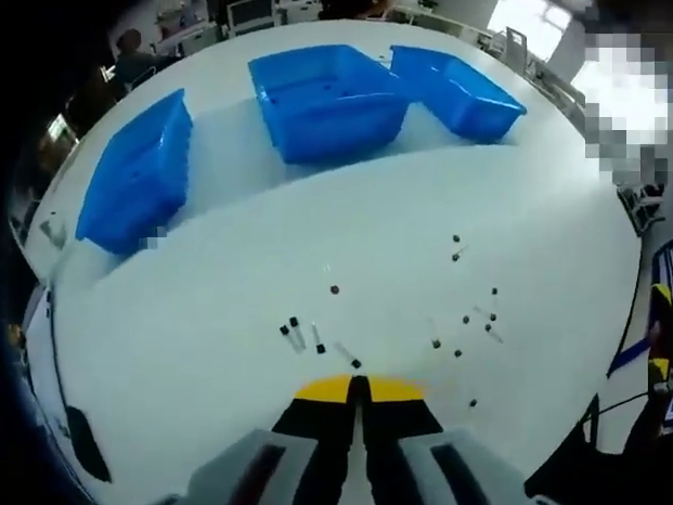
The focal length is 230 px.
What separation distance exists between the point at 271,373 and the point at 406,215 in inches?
5.44

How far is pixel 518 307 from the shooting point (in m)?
0.131

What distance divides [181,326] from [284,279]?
83mm

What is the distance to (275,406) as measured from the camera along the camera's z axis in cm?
10.8

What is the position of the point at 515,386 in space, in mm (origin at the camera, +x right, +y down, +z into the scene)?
(131, 96, 107)

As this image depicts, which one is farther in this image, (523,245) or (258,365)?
(523,245)

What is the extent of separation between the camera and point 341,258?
0.474 ft

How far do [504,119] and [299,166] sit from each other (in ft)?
0.788

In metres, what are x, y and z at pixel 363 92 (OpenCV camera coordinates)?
(0.026, -0.176, 0.205)

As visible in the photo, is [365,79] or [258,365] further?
[365,79]

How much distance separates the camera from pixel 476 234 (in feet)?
0.504

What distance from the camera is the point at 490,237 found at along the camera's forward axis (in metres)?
0.153

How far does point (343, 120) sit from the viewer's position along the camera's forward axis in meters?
0.150

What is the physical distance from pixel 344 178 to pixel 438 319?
122 mm

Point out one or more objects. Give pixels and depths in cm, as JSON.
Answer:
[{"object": "white table", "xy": [206, 316], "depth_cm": 12.8}]

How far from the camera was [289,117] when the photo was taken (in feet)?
0.436

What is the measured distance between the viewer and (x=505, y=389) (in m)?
0.107

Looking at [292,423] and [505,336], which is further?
[505,336]
